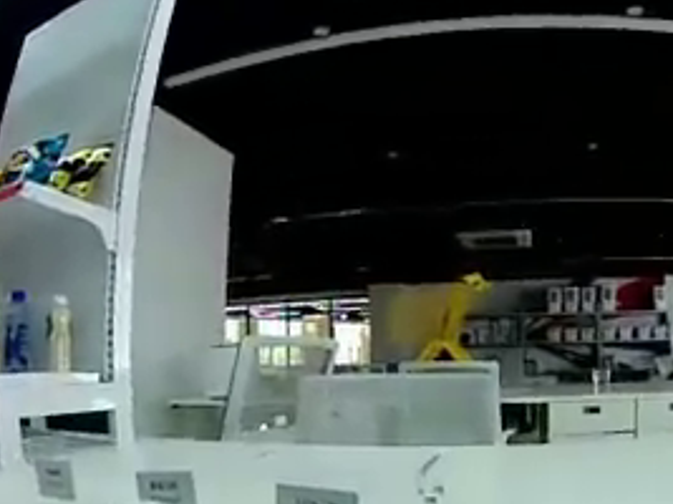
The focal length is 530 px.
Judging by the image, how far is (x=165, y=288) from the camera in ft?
10.690

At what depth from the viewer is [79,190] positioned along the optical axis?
1.194m

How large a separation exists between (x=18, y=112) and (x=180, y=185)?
6.624 ft

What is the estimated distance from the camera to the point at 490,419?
1.051m

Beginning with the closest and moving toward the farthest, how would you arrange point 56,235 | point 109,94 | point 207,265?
point 56,235, point 109,94, point 207,265

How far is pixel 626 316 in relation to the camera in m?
4.617

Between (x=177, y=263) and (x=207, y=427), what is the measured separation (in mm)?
1124

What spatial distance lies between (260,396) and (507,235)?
3.896m

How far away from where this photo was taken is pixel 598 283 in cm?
471.9

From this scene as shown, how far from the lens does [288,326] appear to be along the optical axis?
217.17 inches

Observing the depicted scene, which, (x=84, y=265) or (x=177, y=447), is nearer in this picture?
(x=177, y=447)

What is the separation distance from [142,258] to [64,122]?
5.903 feet

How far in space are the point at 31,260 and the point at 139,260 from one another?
185.5 cm

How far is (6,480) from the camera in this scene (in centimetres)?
70.3

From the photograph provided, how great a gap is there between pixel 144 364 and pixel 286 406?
1.622 m

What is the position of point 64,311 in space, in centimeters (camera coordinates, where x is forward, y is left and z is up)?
(113.9, 64.9, -10.8)

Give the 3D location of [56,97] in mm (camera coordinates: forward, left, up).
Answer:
(1435, 871, 503)

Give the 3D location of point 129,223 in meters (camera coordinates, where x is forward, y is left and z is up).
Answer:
(1.253, 0.513, 0.087)

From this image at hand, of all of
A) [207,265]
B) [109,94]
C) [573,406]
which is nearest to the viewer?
[109,94]

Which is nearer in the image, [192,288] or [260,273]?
[192,288]

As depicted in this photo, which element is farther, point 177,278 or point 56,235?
point 177,278

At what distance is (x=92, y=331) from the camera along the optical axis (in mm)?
1164

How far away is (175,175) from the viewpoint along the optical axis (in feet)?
11.447
